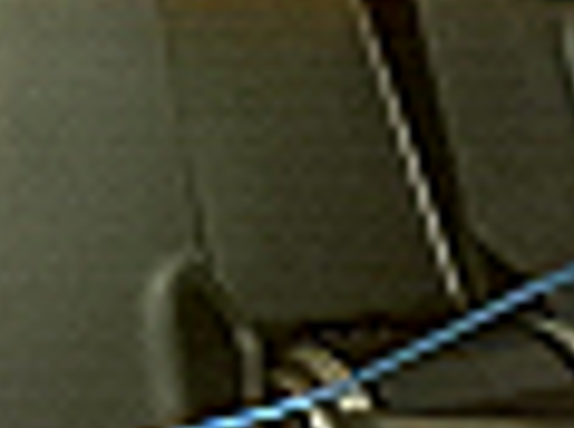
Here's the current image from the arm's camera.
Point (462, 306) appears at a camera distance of 0.598 meters.
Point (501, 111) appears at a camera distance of 0.634 meters.
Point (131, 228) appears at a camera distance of 0.477 meters.
